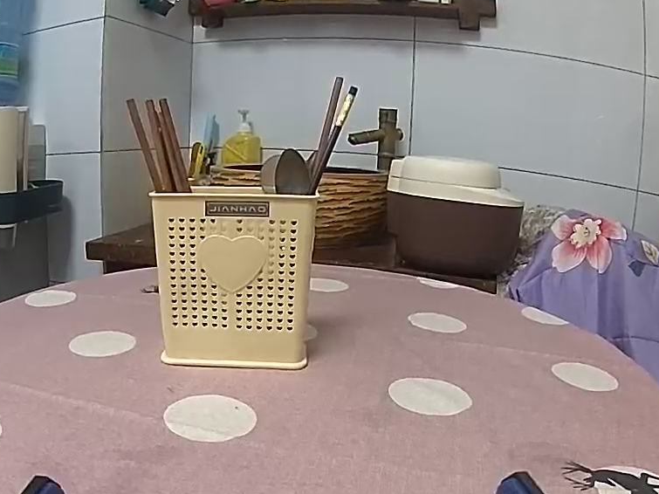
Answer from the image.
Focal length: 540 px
In reality, the cream plastic utensil holder at (234, 252) is 0.132 meters wide.
